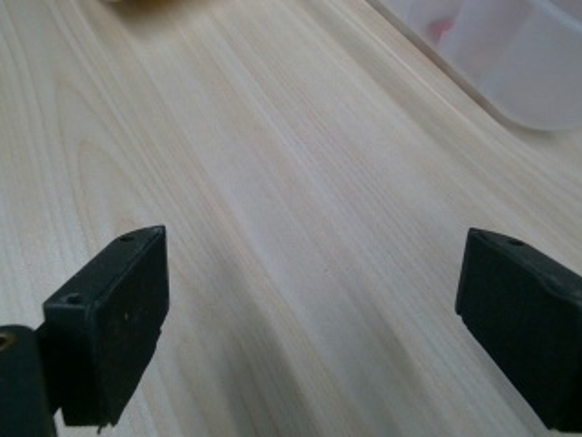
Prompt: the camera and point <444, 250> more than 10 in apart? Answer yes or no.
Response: no

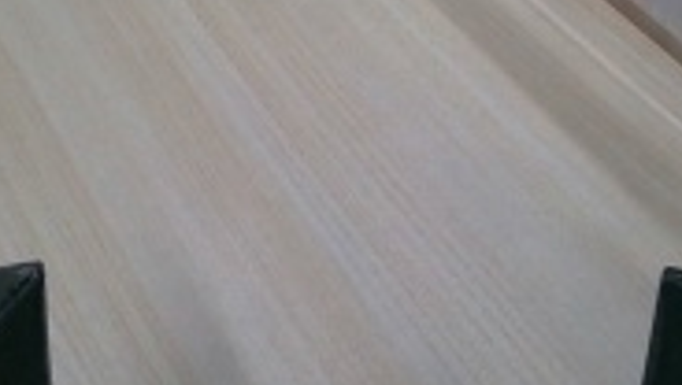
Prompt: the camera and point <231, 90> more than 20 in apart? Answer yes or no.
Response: no

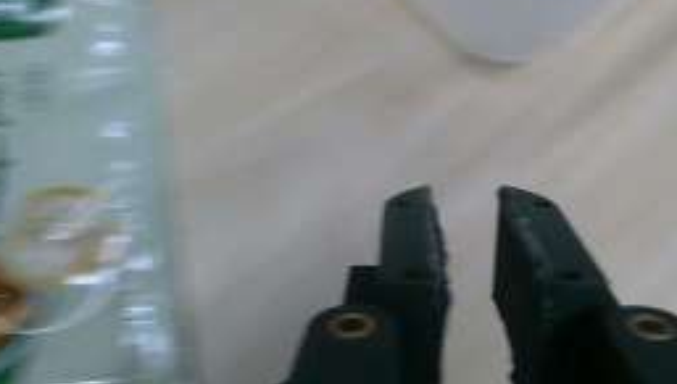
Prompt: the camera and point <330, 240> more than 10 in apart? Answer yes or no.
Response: no

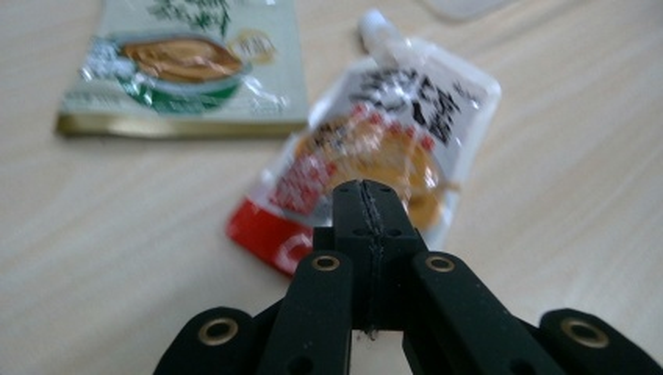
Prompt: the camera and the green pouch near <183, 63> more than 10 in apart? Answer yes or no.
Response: no

